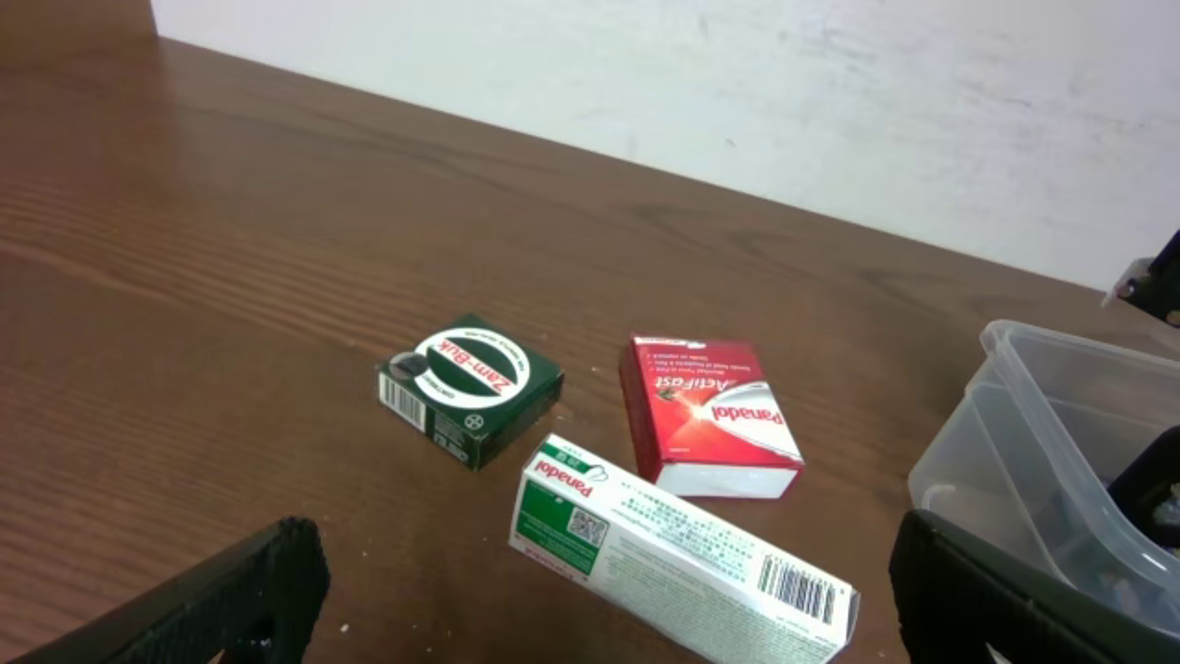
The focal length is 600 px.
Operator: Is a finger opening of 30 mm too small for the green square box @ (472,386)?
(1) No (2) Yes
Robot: 2
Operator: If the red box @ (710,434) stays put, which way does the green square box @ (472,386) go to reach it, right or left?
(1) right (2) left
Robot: 1
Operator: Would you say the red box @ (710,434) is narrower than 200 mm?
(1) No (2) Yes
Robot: 2
